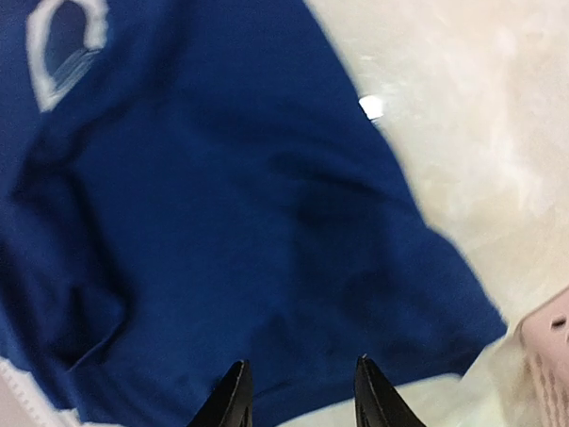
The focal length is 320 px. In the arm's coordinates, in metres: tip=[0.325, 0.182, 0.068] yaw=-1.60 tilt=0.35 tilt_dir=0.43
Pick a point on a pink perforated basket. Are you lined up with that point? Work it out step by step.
Pink perforated basket: pixel (560, 333)
Going straight down, the gripper lands at: (320, 305)
Offset right in the picture ~ 0.116 m
Offset up in the picture ~ -0.010 m
Picture right, in the arm's axes = (cos(yaw), sin(yaw)) = (cos(-1.60), sin(-1.60)) = (-0.029, -1.000)
Picture up, in the arm's axes = (-sin(yaw), cos(yaw)) = (1.000, -0.029)
Move = offset right * picture right + offset up * picture up = 0.116 * (-0.029, -1.000) + (-0.010) * (1.000, -0.029) = (-0.013, -0.116) m
New position = tip + move = (0.325, 0.182) + (-0.013, -0.116) = (0.312, 0.066) m
Length of the move = sqrt((-0.013)**2 + (-0.116)**2) = 0.117 m
Lined up (within 0.02 m)? 0.117 >= 0.02, so no
